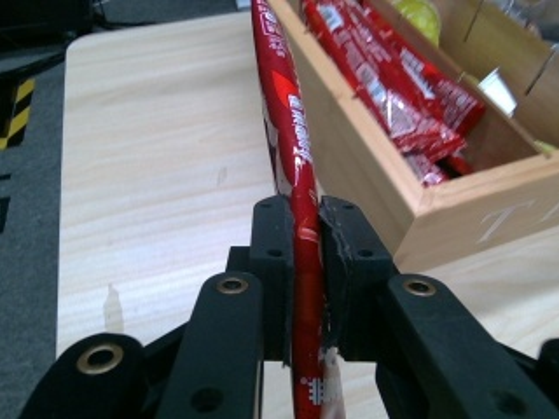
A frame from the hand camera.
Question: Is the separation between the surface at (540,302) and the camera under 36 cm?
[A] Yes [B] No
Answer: A

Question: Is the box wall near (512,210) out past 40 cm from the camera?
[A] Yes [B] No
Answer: B

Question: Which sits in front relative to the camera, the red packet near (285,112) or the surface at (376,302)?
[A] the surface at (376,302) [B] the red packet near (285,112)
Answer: A

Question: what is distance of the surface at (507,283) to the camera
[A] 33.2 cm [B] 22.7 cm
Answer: B

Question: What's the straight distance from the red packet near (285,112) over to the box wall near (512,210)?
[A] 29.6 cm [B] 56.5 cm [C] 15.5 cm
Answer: C

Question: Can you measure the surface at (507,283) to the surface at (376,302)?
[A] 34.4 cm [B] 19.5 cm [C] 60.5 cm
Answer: B

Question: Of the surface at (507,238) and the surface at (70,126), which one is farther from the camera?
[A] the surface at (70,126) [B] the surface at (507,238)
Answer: A

